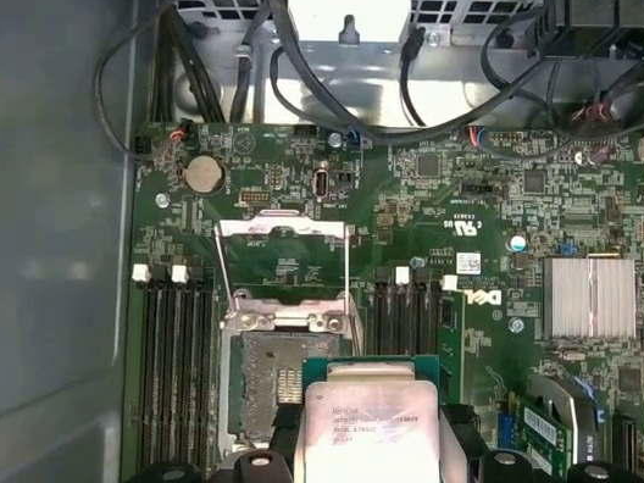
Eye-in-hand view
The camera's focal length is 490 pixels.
(1) What distance separates the surface at column 190, row 49 from the camera? Use mm. No need to be exact.
Solution: The distance between the lens and the surface at column 190, row 49 is 279 millimeters.
(2) At what distance from the camera does the surface at column 164, row 244 appear? Use mm. No need to be exact.
Solution: By my estimate, the surface at column 164, row 244 is 270 millimeters from the camera.
(3) Any idea how far the surface at column 573, row 255 is from the surface at column 558, row 22? Use mm. No need to be exact.
Solution: Straight-line distance, the surface at column 573, row 255 to the surface at column 558, row 22: 124 millimeters.
(4) Distance between the surface at column 112, row 453 and the surface at column 190, row 49 please
Use mm. No need to be exact.
Solution: The real-world distance between the surface at column 112, row 453 and the surface at column 190, row 49 is approximately 227 millimeters.
